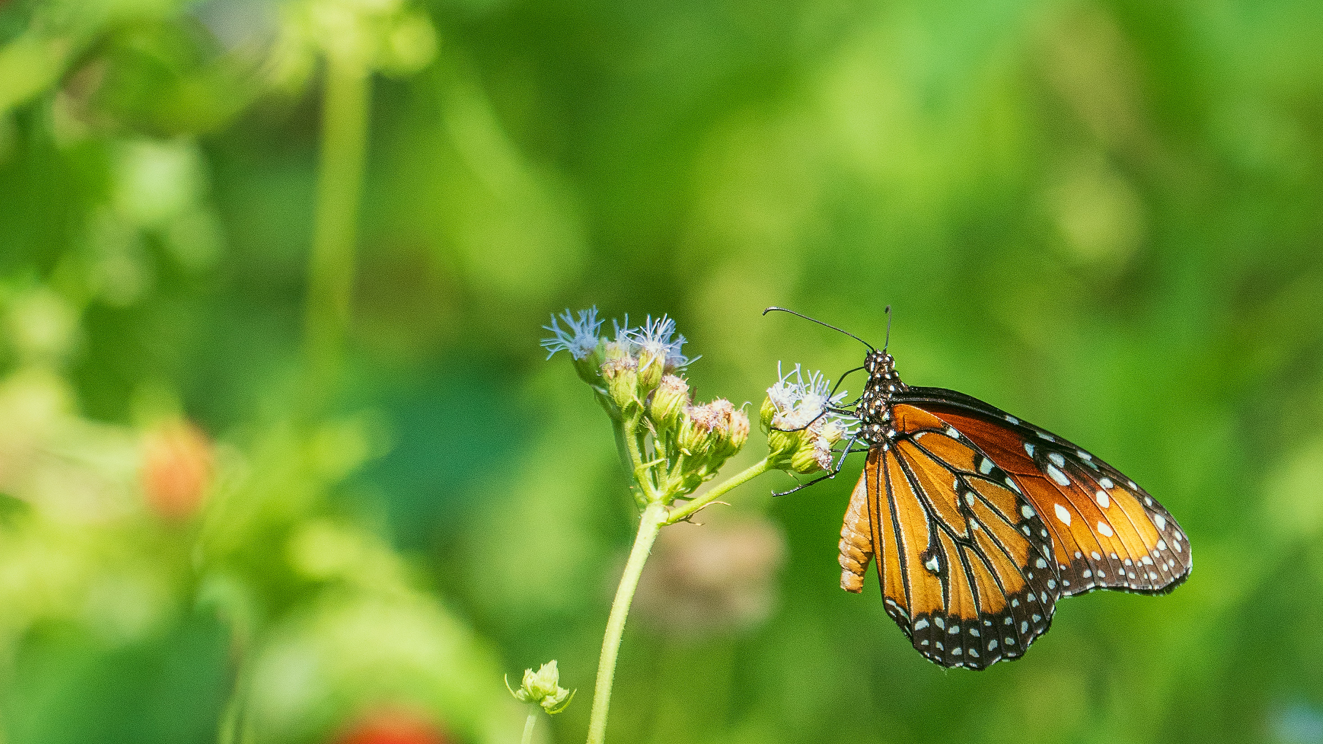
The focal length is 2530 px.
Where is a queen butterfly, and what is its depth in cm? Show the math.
Location: (988, 519)
Edge pixels: (778, 310), (1168, 591)
Apparent size = sqrt((1168 - 778)^2 + (591 - 310)^2) = 481 px
True size: about 6.2 cm
Distance from the camera = focal length * true size / apparent size = 2530 * 6.2 / 481 = 32.6 cm
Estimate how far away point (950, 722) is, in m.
0.420
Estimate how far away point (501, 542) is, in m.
0.427
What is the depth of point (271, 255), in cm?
48.4
